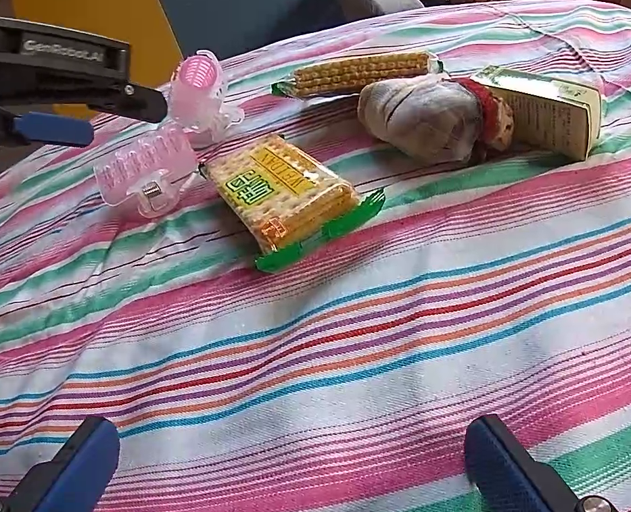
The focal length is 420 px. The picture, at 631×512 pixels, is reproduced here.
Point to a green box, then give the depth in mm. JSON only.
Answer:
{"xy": [549, 105], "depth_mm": 168}

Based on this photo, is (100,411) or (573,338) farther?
(100,411)

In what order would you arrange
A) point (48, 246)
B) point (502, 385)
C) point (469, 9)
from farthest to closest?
1. point (469, 9)
2. point (48, 246)
3. point (502, 385)

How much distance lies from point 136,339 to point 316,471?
10.4cm

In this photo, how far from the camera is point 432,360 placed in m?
0.128

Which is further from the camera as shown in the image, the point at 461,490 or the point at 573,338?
the point at 573,338

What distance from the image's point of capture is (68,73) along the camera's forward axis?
127 mm

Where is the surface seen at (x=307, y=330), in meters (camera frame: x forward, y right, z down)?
(0.149, -0.003, 0.027)

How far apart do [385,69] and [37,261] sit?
0.266 m

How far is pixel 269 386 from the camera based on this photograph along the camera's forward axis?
0.137 meters

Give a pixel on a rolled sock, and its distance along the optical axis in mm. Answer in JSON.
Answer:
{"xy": [421, 112], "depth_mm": 179}

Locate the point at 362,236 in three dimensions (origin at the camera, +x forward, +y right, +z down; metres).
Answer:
(0.177, 0.020, -0.008)

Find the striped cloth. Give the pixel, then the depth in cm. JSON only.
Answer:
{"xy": [360, 363], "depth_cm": 13.4}

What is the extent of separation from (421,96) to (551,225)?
0.083 meters

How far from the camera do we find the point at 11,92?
12.3cm

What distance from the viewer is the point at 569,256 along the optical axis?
13.9cm

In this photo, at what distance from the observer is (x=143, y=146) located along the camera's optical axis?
0.802ft

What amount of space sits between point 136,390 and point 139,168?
0.145 meters

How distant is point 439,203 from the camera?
178mm

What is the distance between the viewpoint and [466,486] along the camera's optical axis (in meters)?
0.096
